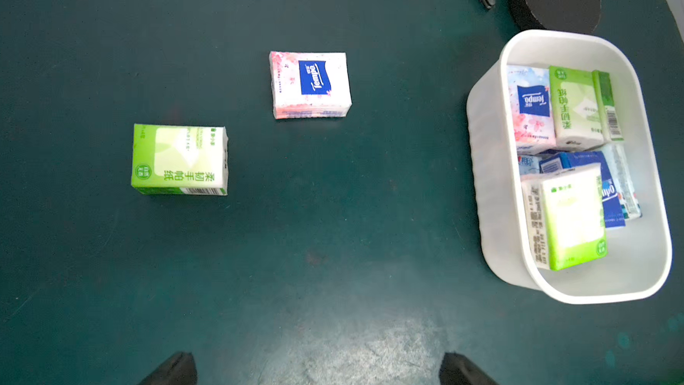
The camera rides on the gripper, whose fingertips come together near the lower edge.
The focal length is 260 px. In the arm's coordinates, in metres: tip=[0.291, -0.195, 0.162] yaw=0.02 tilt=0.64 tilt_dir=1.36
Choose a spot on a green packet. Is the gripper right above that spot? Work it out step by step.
Green packet: at (179, 159)
Spot straight below the gripper: (292, 308)
Error right in the picture ~ -0.098 m
Error up in the picture ~ 0.118 m
Picture right, in the arm's axes = (cos(yaw), sin(yaw)) = (cos(0.02), sin(0.02)) = (1.000, 0.020)
Picture up, in the arm's axes = (-sin(yaw), cos(yaw)) = (-0.020, 1.000)
Move = error right * picture right + error up * picture up = -0.098 * (1.000, 0.020) + 0.118 * (-0.020, 1.000) = (-0.100, 0.116) m
Target = tip + move = (0.291, -0.195) + (-0.100, 0.116) = (0.191, -0.079) m
Length of the move = sqrt((-0.100)**2 + 0.116**2) = 0.153 m
Lined up (within 0.02 m)? 0.153 >= 0.02, so no
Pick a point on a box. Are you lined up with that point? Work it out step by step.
Box: at (485, 198)
Spot straight below the gripper: (292, 308)
Error right in the picture ~ 0.196 m
Error up in the picture ~ 0.101 m
Picture right, in the arm's axes = (cos(yaw), sin(yaw)) = (cos(0.02), sin(0.02)) = (1.000, 0.020)
Picture up, in the arm's axes = (-sin(yaw), cos(yaw)) = (-0.020, 1.000)
Move = error right * picture right + error up * picture up = 0.196 * (1.000, 0.020) + 0.101 * (-0.020, 1.000) = (0.194, 0.105) m
Target = tip + move = (0.291, -0.195) + (0.194, 0.105) = (0.485, -0.090) m
Length of the move = sqrt(0.194**2 + 0.105**2) = 0.221 m
Lined up (within 0.02 m)? 0.221 >= 0.02, so no
